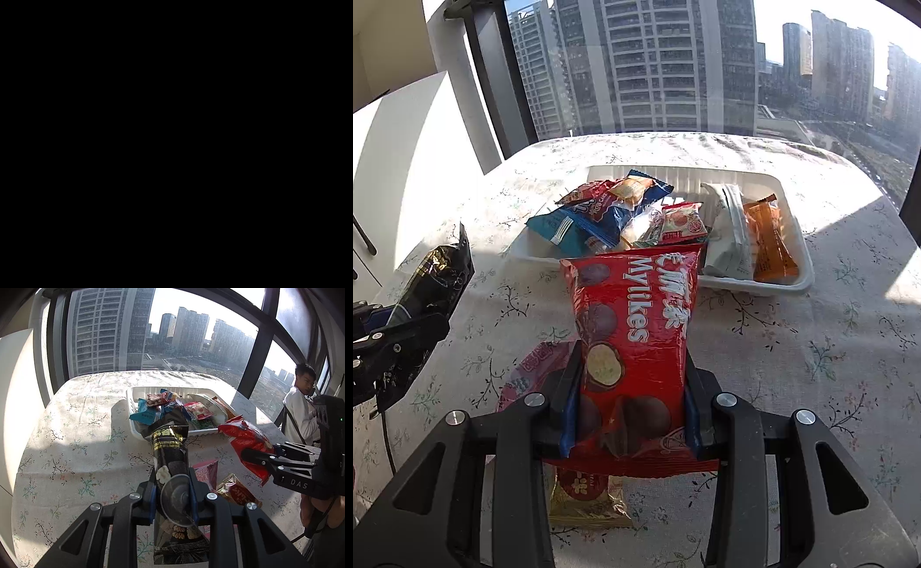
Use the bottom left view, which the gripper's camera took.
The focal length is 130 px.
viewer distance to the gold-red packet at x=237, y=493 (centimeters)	16.5
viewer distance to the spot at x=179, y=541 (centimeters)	6.1
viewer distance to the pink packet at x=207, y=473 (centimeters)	17.2
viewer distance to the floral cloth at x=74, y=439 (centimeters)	19.4
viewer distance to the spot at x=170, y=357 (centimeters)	59.0
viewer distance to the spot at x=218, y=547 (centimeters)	3.7
